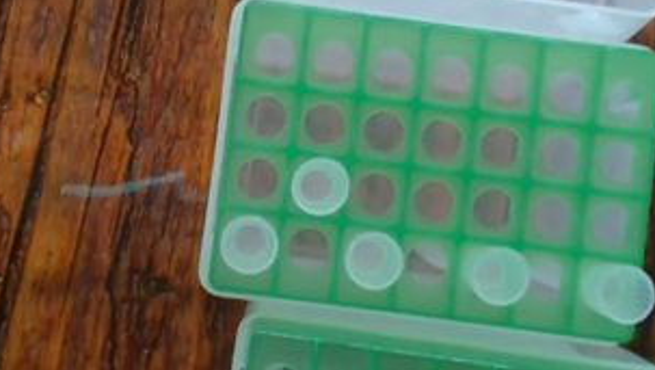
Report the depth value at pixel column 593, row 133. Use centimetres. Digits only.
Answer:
27.7
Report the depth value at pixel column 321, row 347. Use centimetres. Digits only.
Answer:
26.9
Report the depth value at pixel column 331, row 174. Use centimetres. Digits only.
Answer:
26.4
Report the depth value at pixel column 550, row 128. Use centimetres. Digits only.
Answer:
27.6
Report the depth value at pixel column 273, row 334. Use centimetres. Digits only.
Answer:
26.9
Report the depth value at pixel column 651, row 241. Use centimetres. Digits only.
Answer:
41.8
